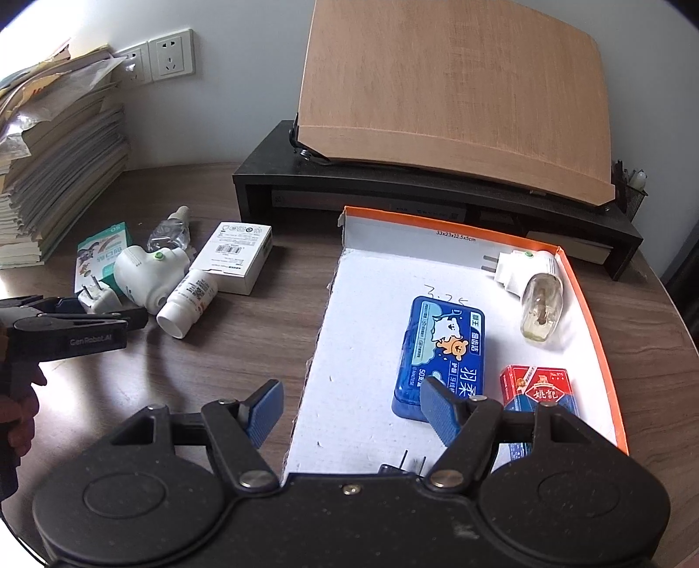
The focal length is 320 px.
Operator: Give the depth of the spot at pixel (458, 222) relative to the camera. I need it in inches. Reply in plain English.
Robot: Roughly 14.6 in from the viewpoint.
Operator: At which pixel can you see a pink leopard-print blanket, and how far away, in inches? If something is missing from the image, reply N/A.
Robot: N/A
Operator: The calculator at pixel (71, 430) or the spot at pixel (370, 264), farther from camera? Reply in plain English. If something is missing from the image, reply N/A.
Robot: N/A
